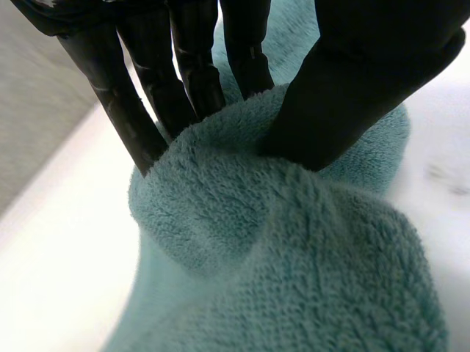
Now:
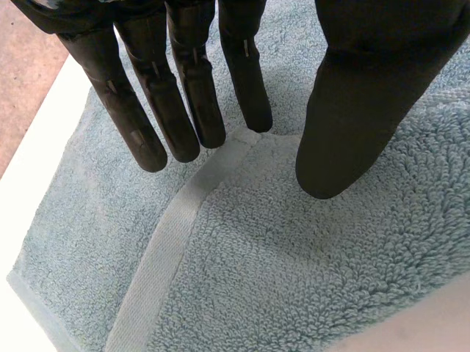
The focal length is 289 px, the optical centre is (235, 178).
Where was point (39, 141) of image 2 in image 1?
[28, 206]
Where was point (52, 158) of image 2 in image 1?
[30, 229]
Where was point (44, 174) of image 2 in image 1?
[19, 242]
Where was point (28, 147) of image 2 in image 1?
[19, 207]
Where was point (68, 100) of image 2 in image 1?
[60, 175]
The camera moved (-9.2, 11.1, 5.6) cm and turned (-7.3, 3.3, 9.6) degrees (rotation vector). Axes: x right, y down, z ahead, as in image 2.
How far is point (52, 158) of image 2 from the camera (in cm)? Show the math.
Match in image 1: (30, 229)
Lens distortion: small
Without the rotation = (30, 229) rotated by (7.3, -3.3, -9.6) degrees = (18, 229)
Disparity in y = 229 - 158 = 71 px
Pixels from centre = 229 - 178 = 51 px
Depth = (focal length * move down - pixels from centre * move ahead) / disparity = (289 * 11.1 - 51 * 5.6) / 71 = (3207.9 - 285.6) / 71 = 2922.3 / 71 = 41.2 cm
